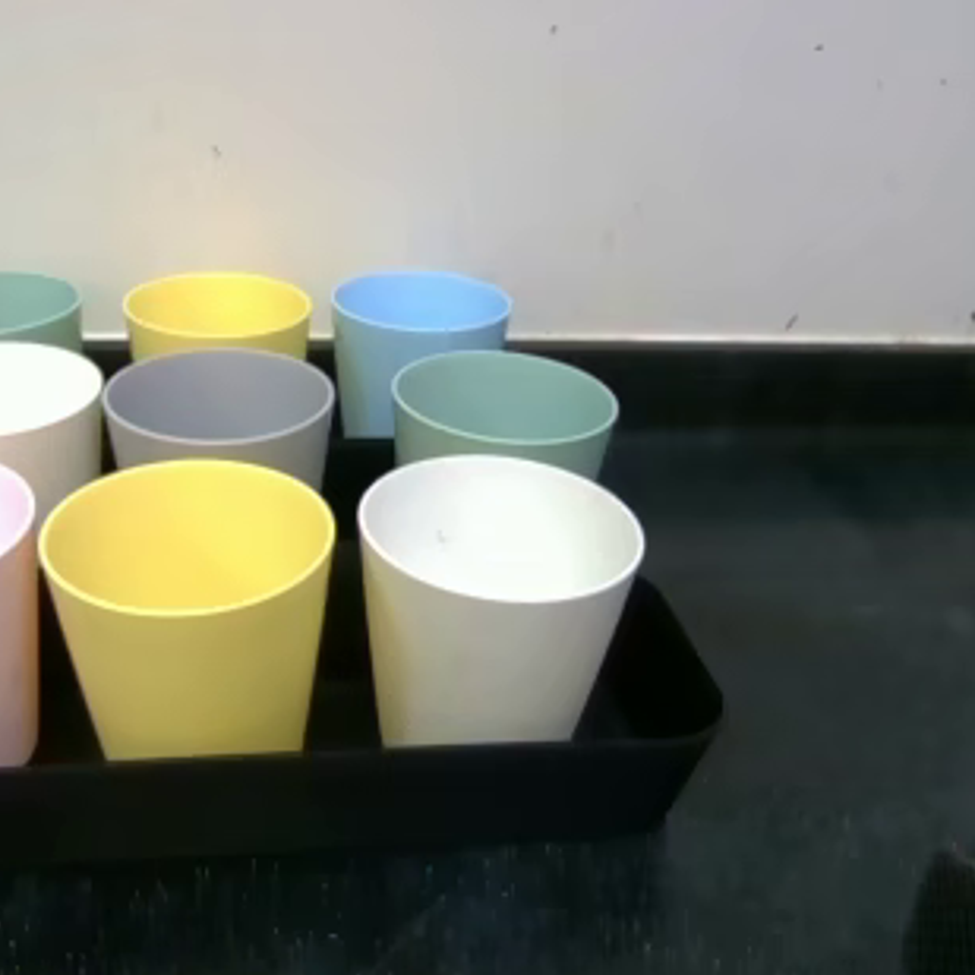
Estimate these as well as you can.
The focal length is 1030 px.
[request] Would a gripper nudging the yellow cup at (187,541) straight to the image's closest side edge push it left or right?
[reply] left
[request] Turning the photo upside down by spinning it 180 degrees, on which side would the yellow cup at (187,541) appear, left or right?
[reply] right
